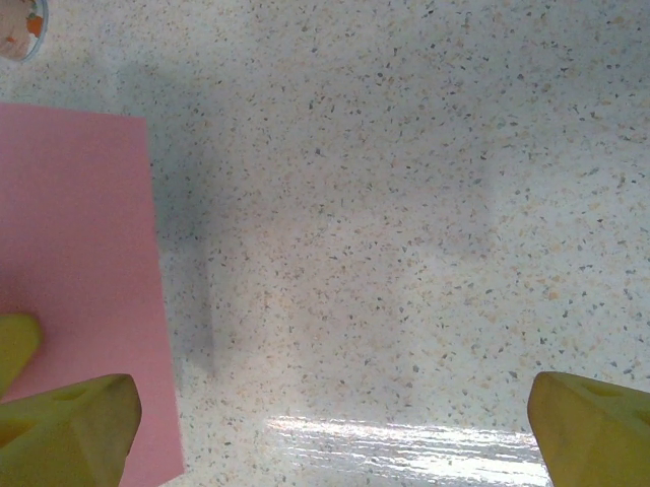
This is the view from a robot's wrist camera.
- which one closer to camera, pixel 187,180 or the sheet at 71,285?
a: pixel 187,180 b: the sheet at 71,285
- b: the sheet at 71,285
- Out of pixel 302,76 and pixel 543,433, which is closer in?
a: pixel 302,76 b: pixel 543,433
- b: pixel 543,433
- Let me check the distance from pixel 48,66 to pixel 474,122.
a: 0.403 metres b: 0.287 metres c: 0.204 metres
- a: 0.403 metres
- distance from the sheet at 71,285 to pixel 560,213?
a: 0.126 metres b: 0.224 metres
- b: 0.224 metres
- How far does pixel 560,213 lie from the point of view of this shot?
a: 0.197 metres b: 0.289 metres
- a: 0.197 metres
